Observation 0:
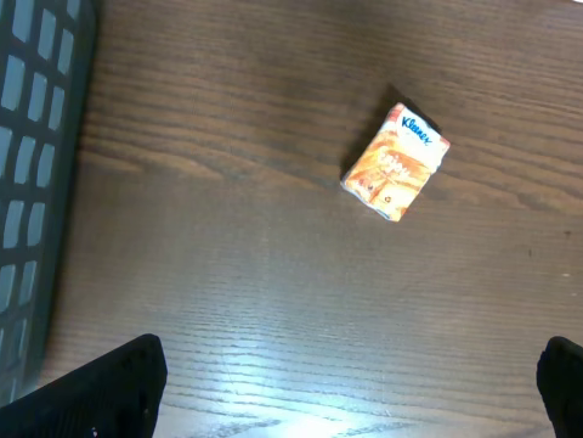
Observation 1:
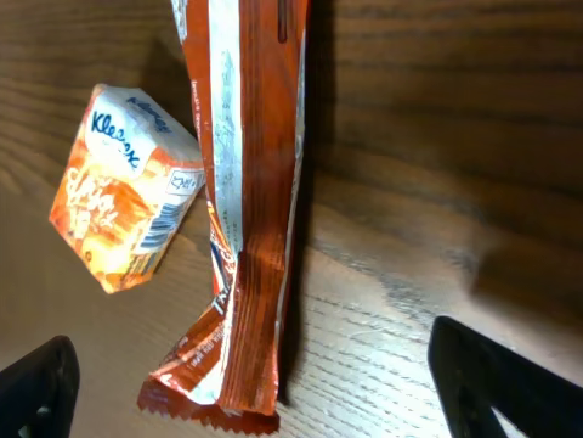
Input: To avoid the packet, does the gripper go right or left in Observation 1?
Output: right
